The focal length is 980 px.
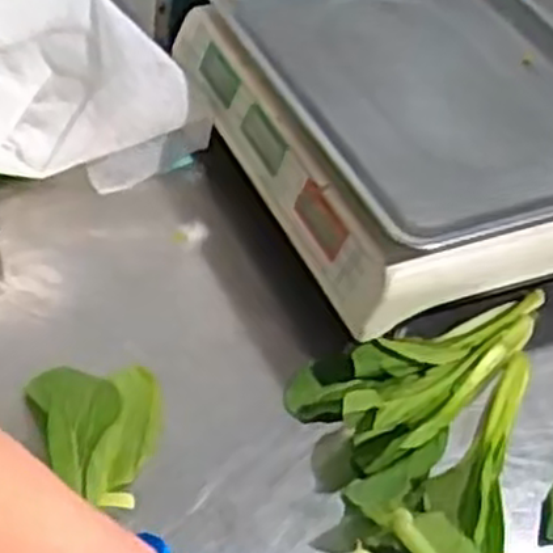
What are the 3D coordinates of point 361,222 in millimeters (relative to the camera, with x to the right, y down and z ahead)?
(53, -33, 624)

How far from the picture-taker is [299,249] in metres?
0.683

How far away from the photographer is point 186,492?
56.6 centimetres

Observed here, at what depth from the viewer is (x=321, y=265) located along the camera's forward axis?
2.168 ft

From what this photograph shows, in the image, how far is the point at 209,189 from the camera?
77.0cm

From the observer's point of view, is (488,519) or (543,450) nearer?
(488,519)

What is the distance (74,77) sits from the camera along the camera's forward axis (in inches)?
29.16

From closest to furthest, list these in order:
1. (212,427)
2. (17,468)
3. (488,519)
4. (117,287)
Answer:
(17,468) → (488,519) → (212,427) → (117,287)

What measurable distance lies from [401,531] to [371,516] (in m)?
0.036

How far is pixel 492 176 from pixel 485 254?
61 millimetres

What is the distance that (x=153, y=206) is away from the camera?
0.753m

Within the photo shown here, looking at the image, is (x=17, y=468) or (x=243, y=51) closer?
(x=17, y=468)

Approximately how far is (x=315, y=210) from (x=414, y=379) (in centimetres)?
13.2

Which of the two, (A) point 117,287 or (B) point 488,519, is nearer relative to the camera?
(B) point 488,519

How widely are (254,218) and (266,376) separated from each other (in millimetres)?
145

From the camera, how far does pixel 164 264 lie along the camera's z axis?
0.698 metres

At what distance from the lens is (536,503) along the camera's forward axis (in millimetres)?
592

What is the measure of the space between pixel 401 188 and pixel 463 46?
0.583ft

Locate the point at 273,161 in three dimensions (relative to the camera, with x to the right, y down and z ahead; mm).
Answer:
(-3, -81, 714)

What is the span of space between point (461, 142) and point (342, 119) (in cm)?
8.2

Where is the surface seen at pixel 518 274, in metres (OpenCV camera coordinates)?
(0.157, -0.001, 0.648)

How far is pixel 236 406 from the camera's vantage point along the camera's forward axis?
2.041ft

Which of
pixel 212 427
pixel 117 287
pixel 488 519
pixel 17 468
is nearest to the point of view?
pixel 17 468
